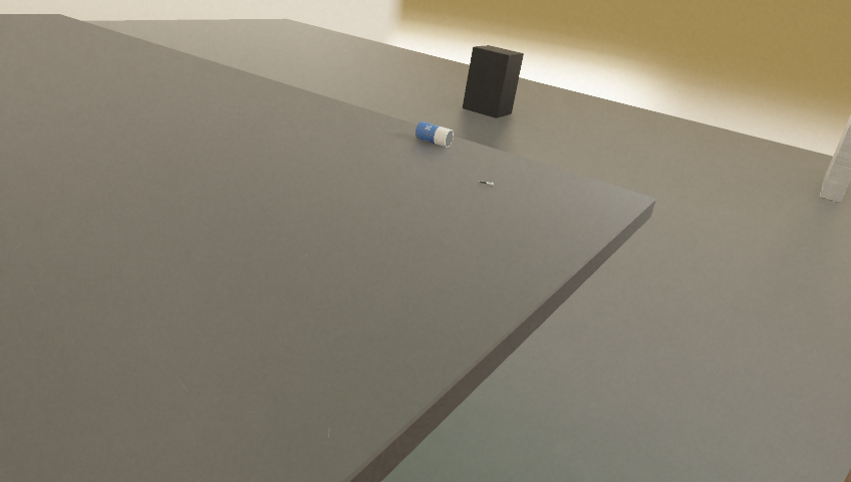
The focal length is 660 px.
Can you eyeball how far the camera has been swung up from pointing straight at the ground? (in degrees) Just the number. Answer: 66
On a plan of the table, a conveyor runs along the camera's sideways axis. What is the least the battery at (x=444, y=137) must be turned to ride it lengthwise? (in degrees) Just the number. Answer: 30
